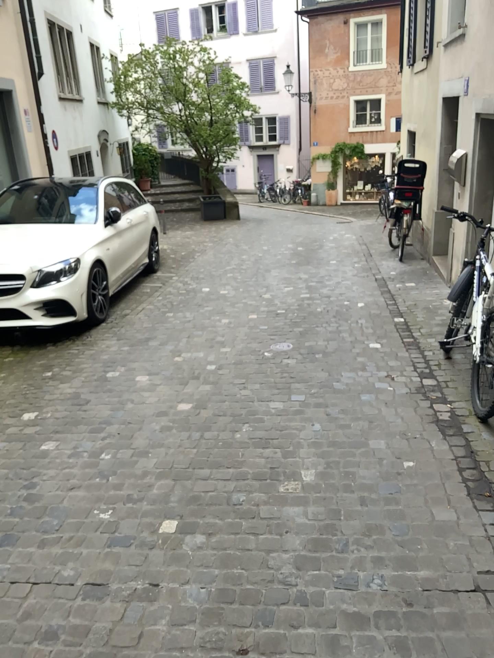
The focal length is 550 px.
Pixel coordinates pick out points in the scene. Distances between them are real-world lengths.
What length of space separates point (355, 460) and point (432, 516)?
55cm

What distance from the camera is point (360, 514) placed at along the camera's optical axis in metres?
2.42

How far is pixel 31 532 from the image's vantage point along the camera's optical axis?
96.3 inches

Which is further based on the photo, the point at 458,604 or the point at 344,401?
the point at 344,401

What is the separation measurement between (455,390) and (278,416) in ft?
3.85

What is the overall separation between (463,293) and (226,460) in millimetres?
1926

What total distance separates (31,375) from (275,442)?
2.30 metres

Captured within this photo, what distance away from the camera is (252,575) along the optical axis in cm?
210

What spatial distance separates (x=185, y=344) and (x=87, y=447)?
180 cm

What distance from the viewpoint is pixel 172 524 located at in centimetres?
244

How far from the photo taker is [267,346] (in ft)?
15.4

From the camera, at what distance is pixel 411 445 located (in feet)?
9.73

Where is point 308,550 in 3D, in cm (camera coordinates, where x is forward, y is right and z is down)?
(222, 25, 92)

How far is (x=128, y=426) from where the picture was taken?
11.1ft

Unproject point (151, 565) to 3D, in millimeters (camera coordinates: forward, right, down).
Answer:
(2193, -375, 971)

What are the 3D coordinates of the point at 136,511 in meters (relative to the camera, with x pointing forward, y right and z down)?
(2.55, -0.51, 0.88)

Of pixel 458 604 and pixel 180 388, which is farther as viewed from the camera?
pixel 180 388

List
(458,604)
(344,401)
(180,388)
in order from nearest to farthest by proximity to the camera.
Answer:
(458,604) → (344,401) → (180,388)

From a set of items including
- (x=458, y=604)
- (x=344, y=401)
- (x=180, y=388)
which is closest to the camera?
(x=458, y=604)

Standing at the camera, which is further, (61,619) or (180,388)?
(180,388)

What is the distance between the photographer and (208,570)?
214 centimetres

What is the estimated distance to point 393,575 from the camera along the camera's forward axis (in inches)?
81.1

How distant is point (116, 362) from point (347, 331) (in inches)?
80.1
